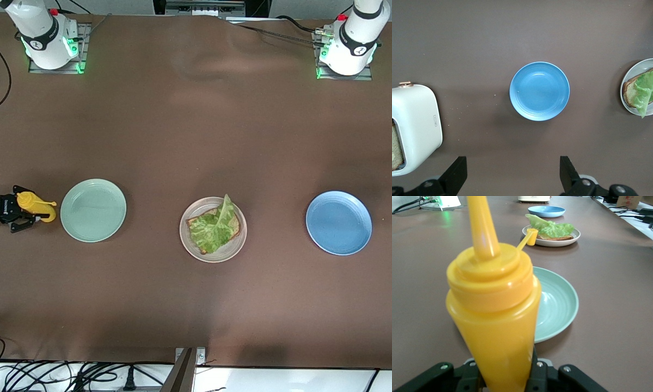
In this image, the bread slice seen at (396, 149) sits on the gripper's left.
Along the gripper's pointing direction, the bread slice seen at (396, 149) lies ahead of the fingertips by 216 mm.
